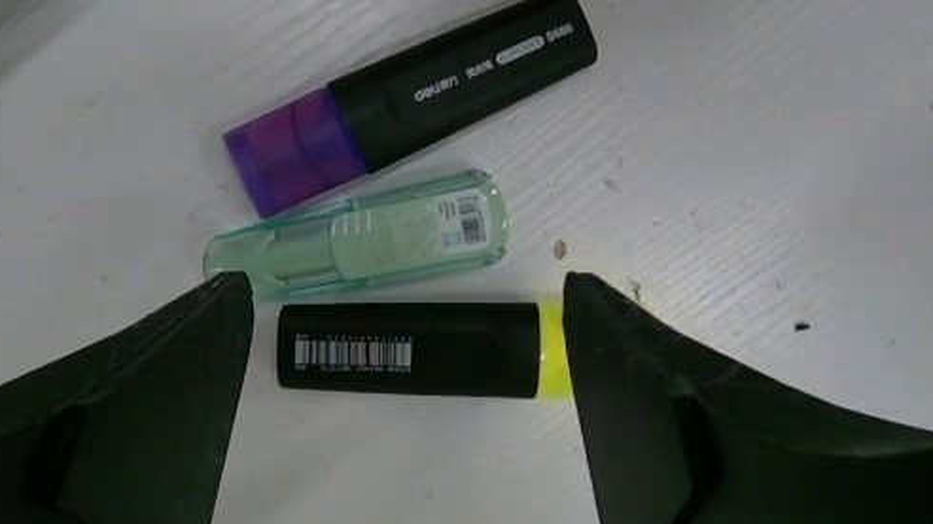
fingertips to the purple marker: 6.5 cm.
side offset from the fingertips to the yellow cap at (549, 377): Right: 3.9 cm.
tool tip to the yellow cap at (549, 377) along axis: 1.3 cm.
the purple cap at (294, 154) distance (gripper tips): 6.5 cm.
TCP approach offset of the pale green translucent tube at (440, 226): 4.3 cm.
the pale green translucent tube left/right from fingers: Right: 0.8 cm.
